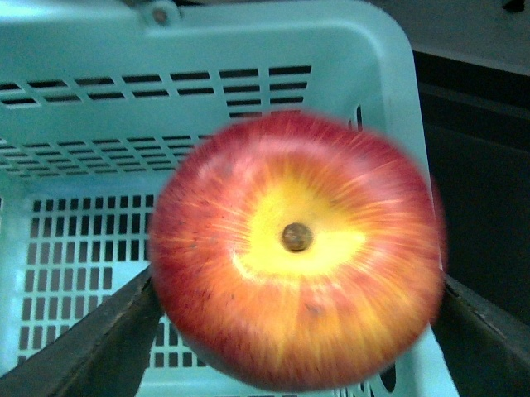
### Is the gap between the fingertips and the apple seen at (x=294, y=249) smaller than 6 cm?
yes

